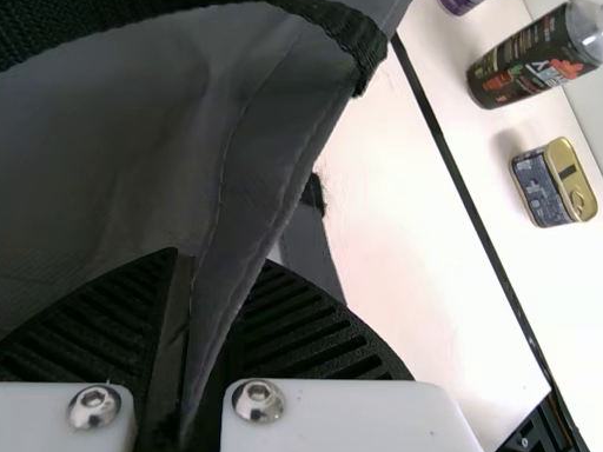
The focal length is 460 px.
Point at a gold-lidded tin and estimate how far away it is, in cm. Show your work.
Pixel: (549, 177)
Endpoints: (537, 148), (569, 223)
Size in pixels = sqrt((569 - 537)^2 + (223 - 148)^2) = 82 px
Actual size: about 9.1 cm
Depth = focal length * actual size / size in pixels = 460 * 9.1 / 82 = 51.0 cm
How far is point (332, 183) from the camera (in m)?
0.411
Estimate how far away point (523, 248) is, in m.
0.527
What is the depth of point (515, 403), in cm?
46.4
